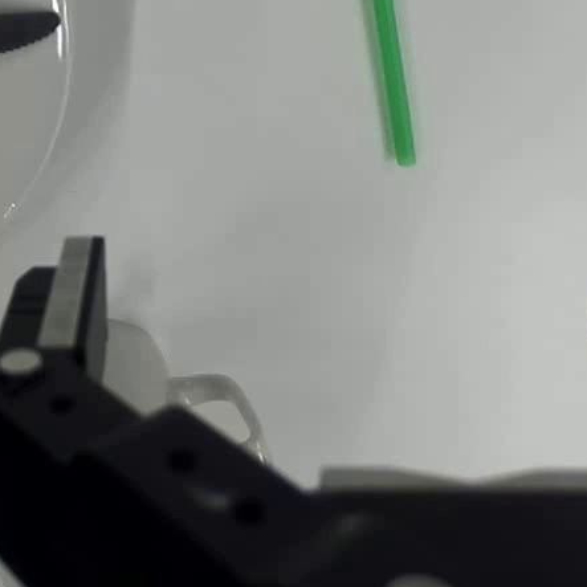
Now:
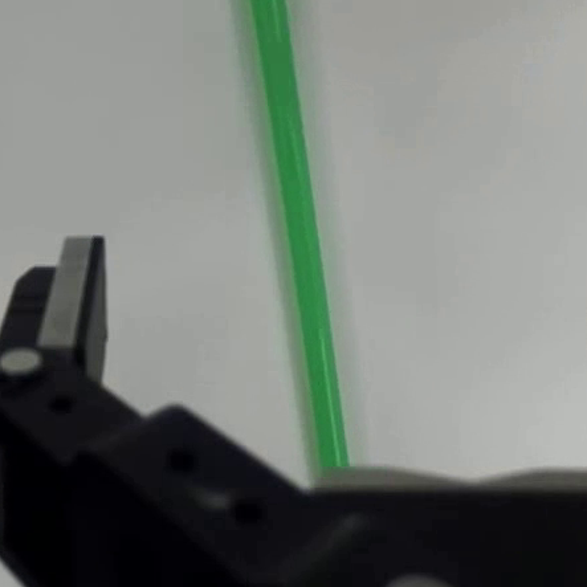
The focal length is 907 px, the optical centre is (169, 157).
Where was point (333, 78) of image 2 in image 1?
out of view
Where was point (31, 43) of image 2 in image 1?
out of view
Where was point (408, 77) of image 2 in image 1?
out of view
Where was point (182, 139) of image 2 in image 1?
out of view
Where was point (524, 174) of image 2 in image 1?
out of view
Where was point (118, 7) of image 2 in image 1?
out of view
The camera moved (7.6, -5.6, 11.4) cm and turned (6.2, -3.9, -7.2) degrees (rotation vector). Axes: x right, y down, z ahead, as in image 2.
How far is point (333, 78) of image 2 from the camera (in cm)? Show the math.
In image 1: out of view, so can't triangulate
Depth by eye ≈ 21.3 cm
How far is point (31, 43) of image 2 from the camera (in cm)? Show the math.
In image 1: out of view, so can't triangulate
Depth by eye ≈ 21.0 cm
